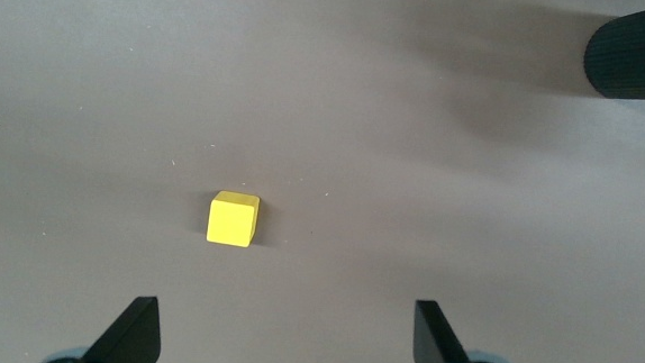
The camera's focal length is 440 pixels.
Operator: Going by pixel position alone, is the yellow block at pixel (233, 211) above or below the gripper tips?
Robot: In the photo, the yellow block at pixel (233, 211) is above the gripper tips.
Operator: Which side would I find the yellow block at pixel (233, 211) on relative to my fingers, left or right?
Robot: Left, that's it.
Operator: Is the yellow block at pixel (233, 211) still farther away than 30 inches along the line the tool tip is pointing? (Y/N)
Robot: N
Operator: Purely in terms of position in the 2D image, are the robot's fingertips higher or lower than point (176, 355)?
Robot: The robot's fingertips are higher in the 2D image.
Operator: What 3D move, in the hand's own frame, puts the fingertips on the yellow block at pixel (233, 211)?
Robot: It's 3.3 inches to the left, 1.8 inches down and 12.9 inches forward in the gripper's frame.
